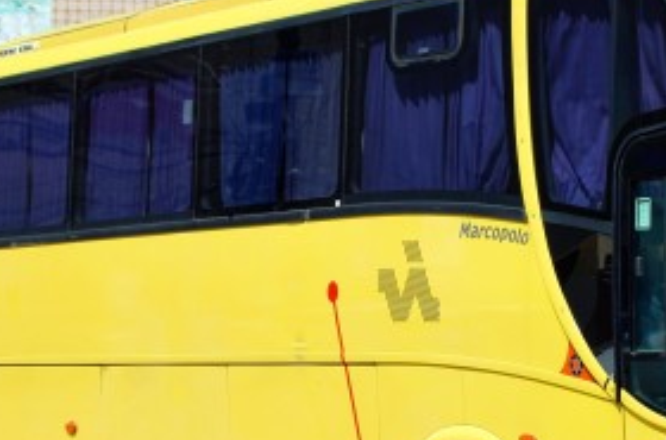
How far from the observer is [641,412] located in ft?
33.4

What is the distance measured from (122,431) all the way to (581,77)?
184 inches

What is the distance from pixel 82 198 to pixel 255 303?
6.78ft

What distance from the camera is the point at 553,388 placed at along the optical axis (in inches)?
422

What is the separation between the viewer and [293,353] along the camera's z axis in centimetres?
1274

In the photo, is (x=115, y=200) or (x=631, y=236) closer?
(x=631, y=236)

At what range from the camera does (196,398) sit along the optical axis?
1361 cm

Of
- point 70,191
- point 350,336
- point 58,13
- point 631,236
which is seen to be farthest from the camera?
point 58,13

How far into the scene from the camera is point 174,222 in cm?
1372

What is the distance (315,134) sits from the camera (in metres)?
12.5

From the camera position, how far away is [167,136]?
13.8 meters

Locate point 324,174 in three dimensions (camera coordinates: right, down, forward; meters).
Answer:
(-0.04, -0.23, 12.44)

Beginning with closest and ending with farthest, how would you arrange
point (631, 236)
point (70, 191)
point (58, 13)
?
point (631, 236)
point (70, 191)
point (58, 13)

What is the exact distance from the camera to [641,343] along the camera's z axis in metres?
10.2

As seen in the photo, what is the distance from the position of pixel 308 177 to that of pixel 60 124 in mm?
2925

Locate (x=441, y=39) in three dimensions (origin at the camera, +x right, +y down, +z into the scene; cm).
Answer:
(52, -87, 1173)

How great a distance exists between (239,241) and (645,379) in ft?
11.5

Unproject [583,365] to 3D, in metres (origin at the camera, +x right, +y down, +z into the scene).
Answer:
(1.09, 0.63, 10.53)

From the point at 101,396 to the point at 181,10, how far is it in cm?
234

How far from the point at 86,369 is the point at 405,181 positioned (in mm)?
3584

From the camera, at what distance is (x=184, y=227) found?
44.7ft

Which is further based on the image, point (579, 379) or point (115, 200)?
point (115, 200)

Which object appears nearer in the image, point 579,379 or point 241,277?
point 579,379
